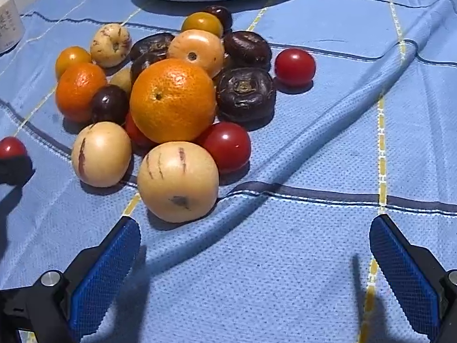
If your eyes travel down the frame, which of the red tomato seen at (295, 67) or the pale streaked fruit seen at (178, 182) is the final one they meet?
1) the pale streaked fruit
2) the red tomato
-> 1)
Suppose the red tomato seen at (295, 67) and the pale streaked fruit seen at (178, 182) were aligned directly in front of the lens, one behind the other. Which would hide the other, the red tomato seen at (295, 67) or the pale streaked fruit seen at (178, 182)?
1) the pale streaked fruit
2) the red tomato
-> 1)
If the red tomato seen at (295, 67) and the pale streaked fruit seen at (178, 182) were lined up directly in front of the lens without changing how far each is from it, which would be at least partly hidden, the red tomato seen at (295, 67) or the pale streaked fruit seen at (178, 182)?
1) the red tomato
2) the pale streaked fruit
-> 1)
